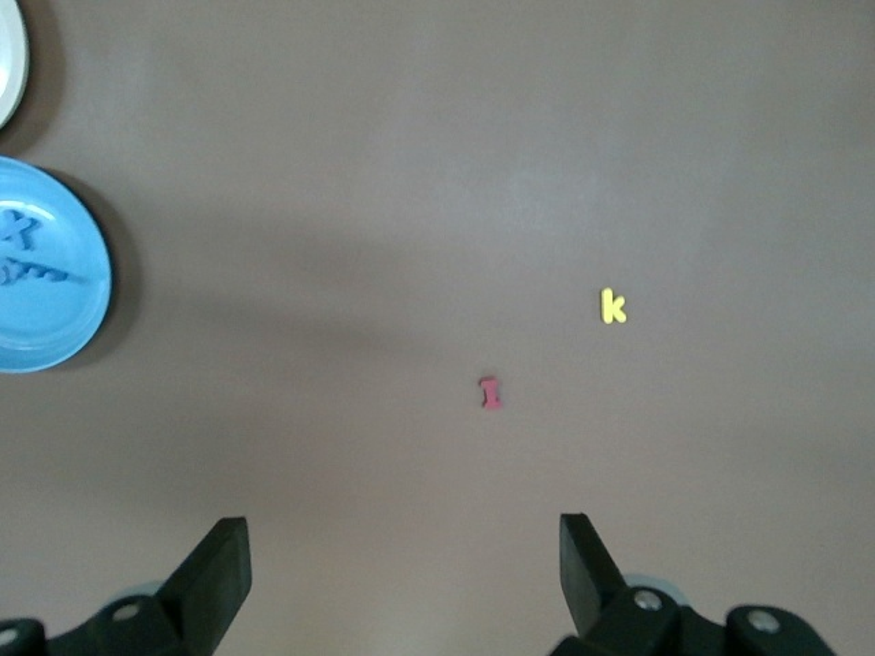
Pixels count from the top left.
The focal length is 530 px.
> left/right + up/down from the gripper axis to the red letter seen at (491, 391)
2.6 in right, 1.8 in down
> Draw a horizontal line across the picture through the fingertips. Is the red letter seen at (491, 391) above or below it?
above
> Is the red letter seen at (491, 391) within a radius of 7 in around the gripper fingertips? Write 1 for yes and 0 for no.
0
